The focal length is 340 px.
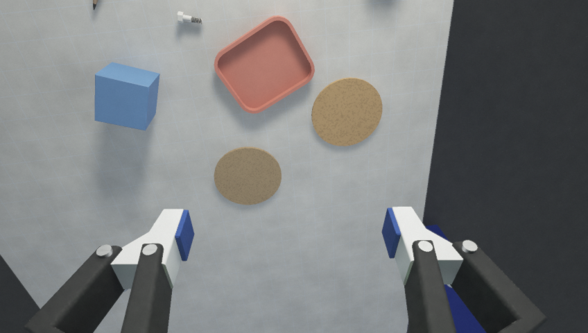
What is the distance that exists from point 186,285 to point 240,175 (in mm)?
226

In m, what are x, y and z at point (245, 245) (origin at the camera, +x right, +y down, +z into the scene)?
(-0.075, 0.121, 0.518)

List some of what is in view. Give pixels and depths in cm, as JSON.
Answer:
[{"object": "bolt", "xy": [187, 18], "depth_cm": 34.5}, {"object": "coaster", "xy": [347, 112], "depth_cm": 42.2}, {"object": "tray", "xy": [265, 64], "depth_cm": 38.2}, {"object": "cube", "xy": [125, 96], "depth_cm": 33.6}]

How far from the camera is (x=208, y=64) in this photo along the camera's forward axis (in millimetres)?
377

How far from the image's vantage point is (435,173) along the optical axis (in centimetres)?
157.2

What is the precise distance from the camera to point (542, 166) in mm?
1628

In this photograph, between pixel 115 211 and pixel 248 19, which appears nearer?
pixel 248 19

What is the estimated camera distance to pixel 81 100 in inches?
14.97

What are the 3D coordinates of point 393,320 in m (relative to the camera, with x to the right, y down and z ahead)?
(0.194, 0.300, 0.660)

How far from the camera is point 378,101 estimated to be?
0.420 meters

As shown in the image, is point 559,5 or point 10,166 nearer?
point 10,166

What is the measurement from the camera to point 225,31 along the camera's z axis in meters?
0.362

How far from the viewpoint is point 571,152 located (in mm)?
1606

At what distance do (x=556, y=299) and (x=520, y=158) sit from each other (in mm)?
1269

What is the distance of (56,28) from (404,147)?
424 millimetres

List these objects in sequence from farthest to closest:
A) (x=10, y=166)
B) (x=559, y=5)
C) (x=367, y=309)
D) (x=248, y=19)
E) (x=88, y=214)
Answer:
1. (x=559, y=5)
2. (x=367, y=309)
3. (x=88, y=214)
4. (x=10, y=166)
5. (x=248, y=19)

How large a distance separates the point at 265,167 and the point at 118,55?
210mm

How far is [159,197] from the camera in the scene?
0.456m
